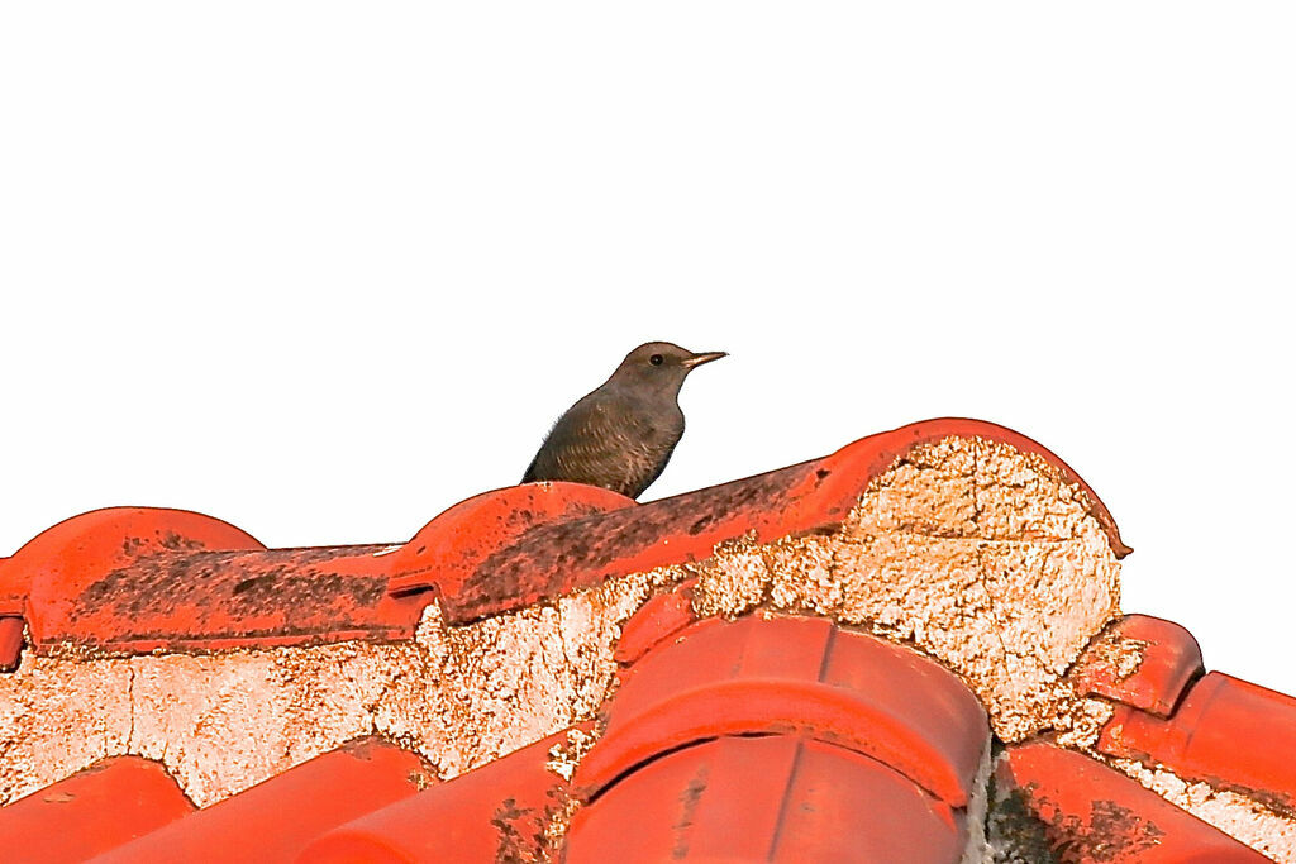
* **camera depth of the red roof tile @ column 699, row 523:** 1.34 meters.
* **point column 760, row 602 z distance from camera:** 1.31 meters.
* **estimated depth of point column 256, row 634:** 1.46 meters.
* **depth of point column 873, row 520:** 1.31 meters.
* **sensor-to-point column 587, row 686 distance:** 1.35 meters.
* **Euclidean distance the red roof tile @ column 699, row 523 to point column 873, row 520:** 0.10 meters.
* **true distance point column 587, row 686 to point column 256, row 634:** 0.24 meters.
